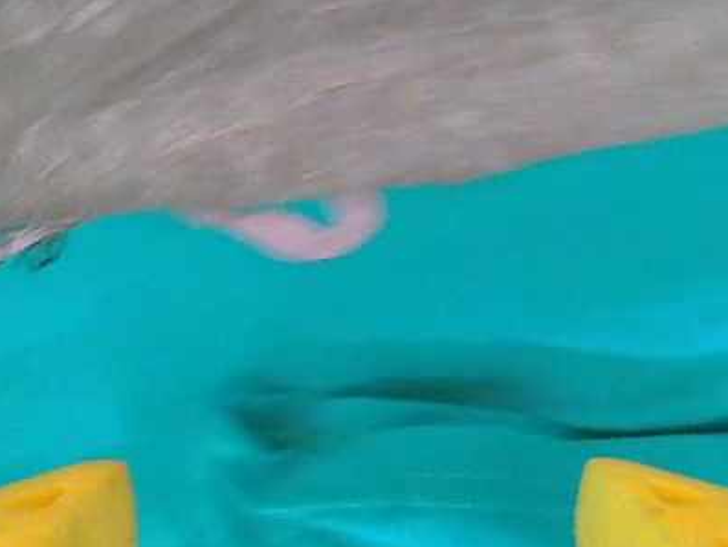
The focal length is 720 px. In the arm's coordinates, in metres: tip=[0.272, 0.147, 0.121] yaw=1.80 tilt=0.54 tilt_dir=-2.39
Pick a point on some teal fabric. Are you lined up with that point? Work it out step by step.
Teal fabric: pixel (356, 435)
Where the gripper would land: (454, 371)
Offset right in the image ≈ -0.022 m
Offset up in the image ≈ -0.016 m
Image right, in the arm's axes = (cos(yaw), sin(yaw)) = (cos(1.80), sin(1.80)) = (-0.227, 0.974)
Image up, in the arm's axes = (-sin(yaw), cos(yaw)) = (-0.974, -0.227)
Move = offset right × image right + offset up × image up = -0.022 × (-0.227, 0.974) + (-0.016) × (-0.974, -0.227) = (0.021, -0.018) m
New position = tip + move = (0.272, 0.147) + (0.021, -0.018) = (0.293, 0.129) m
Length of the move = √(0.021² + (-0.018)²) = 0.028 m
Lined up (within 0.02 m)? 0.028 ≥ 0.02, so no
